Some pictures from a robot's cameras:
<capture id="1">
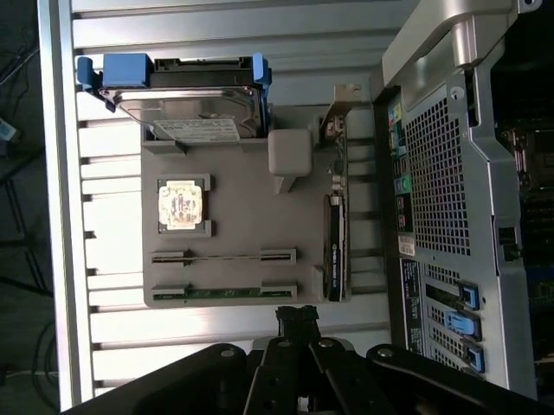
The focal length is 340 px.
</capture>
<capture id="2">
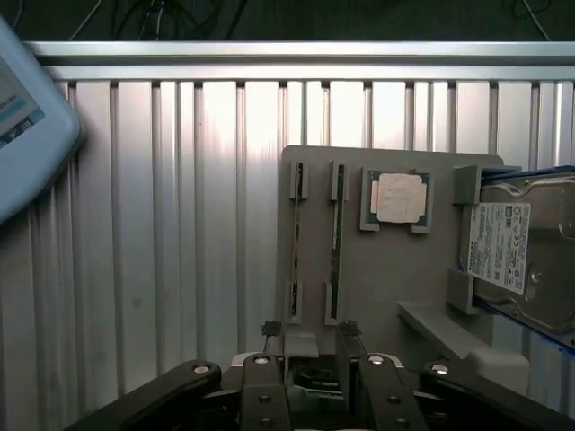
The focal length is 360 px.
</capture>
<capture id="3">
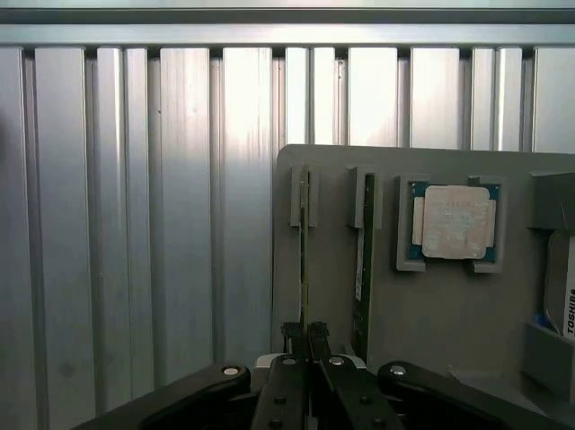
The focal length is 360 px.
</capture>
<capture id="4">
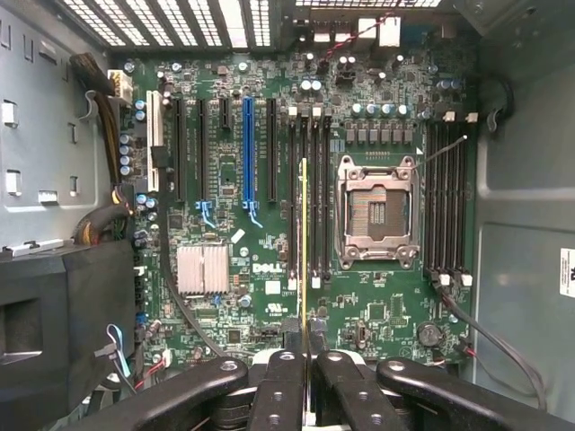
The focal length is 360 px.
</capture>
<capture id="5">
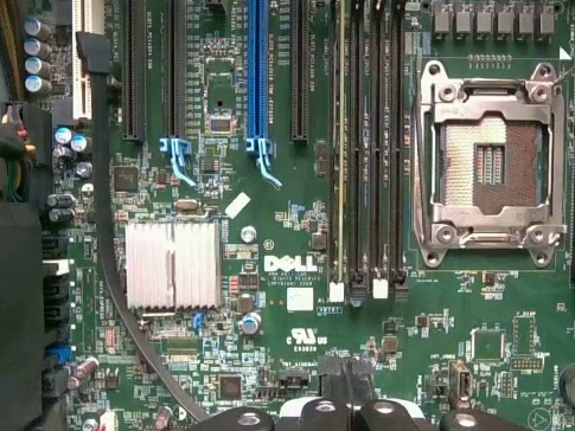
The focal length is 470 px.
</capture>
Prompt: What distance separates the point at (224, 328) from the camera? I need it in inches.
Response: 9.4 inches.

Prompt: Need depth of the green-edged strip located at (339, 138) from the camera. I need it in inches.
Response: 9.2 inches.

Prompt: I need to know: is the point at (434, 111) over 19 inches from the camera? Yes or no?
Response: No.

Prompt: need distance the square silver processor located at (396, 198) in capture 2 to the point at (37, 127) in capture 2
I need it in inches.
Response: 12.4 inches.

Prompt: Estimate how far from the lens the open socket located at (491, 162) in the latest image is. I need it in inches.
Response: 9.0 inches.

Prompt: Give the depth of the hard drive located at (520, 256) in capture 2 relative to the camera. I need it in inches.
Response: 9.3 inches.

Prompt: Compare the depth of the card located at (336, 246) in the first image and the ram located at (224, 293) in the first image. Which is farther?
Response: The ram.

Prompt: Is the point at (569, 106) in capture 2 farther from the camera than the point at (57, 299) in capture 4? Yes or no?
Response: Yes.

